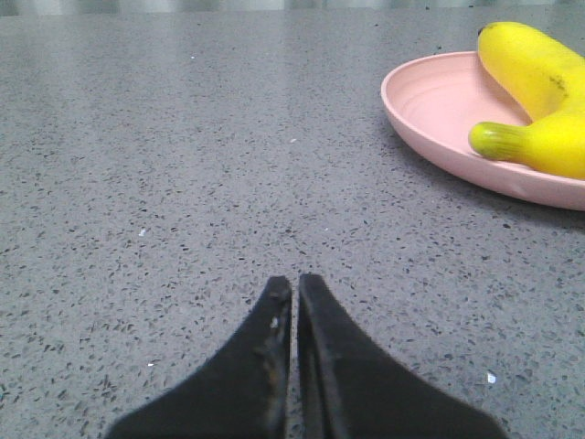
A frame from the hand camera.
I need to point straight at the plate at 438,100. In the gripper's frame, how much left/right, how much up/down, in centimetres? Right: 11.1 centimetres; up: 2.5 centimetres
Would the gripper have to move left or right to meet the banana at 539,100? Right
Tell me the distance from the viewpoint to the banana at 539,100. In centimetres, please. Around 27.6 centimetres
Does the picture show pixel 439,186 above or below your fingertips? Above
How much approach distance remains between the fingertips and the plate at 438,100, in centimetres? Around 24.1 centimetres
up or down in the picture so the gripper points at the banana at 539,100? Up
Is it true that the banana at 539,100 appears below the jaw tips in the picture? No
